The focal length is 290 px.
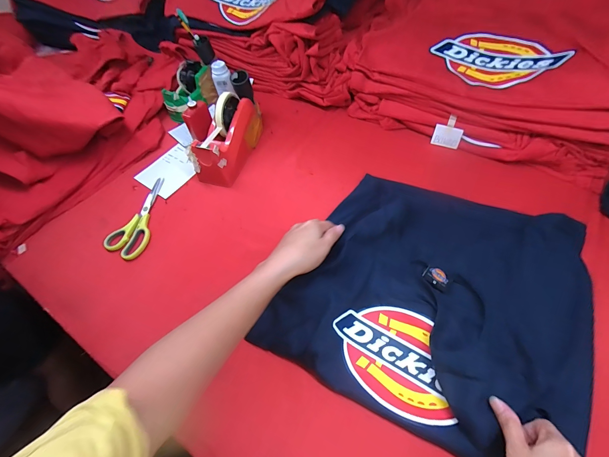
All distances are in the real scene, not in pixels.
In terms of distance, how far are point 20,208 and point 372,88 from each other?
2.391 feet

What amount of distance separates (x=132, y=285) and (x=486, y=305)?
0.570 meters

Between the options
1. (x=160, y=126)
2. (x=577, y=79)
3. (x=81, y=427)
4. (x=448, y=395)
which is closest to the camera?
(x=81, y=427)

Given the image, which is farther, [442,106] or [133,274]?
[442,106]

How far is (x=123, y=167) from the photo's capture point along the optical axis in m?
0.647

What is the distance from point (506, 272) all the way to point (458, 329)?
12.8 cm

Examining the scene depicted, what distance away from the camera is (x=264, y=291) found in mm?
351

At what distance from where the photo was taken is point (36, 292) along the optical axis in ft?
1.637

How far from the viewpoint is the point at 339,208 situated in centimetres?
53.3

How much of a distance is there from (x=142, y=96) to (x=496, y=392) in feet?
2.949

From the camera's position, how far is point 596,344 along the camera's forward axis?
0.397 metres

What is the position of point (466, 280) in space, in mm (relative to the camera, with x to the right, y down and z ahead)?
(250, 80, 450)

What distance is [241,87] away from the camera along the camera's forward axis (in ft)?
2.028

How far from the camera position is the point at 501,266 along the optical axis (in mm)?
449

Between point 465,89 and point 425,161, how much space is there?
0.148 m

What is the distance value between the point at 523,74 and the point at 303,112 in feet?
1.457

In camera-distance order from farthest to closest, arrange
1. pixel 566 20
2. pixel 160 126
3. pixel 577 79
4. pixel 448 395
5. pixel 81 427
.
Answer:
pixel 160 126 > pixel 566 20 > pixel 577 79 > pixel 448 395 > pixel 81 427

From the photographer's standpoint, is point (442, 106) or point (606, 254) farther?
point (442, 106)

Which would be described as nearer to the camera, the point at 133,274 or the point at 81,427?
the point at 81,427

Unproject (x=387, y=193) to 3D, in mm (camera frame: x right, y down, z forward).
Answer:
(153, -65, 537)

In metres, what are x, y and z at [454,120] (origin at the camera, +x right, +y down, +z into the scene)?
(0.304, -0.219, 0.590)

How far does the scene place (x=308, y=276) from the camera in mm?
412

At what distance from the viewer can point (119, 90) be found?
0.726m
